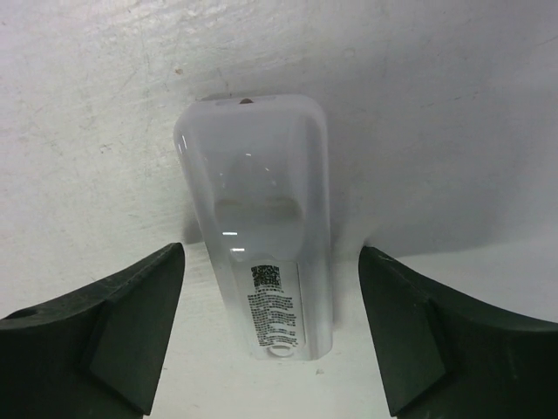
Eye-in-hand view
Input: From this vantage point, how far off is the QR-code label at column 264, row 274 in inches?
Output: About 5.2 inches
